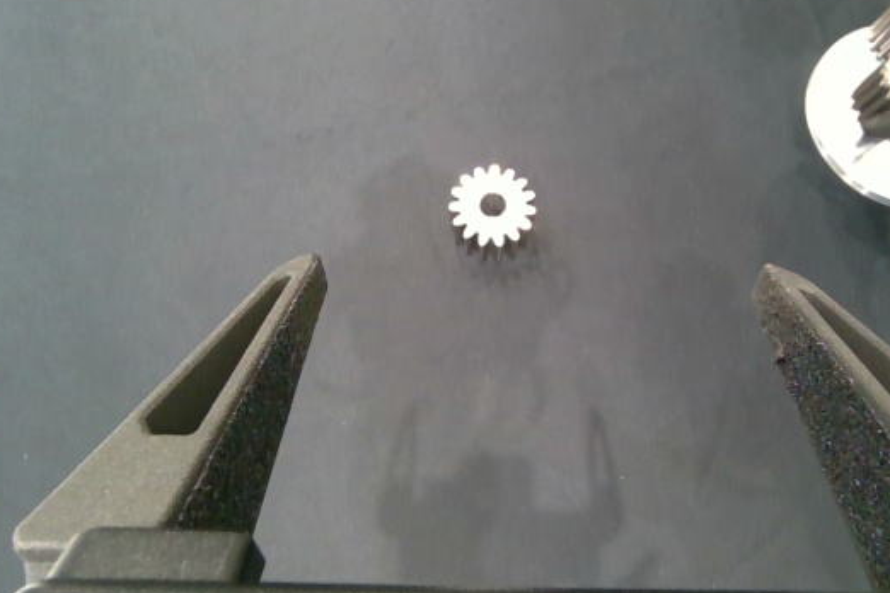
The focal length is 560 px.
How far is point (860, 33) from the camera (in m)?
0.385
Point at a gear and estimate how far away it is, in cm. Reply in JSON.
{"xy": [491, 208], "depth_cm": 33.5}
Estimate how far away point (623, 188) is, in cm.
36.0
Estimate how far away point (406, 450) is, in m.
0.315
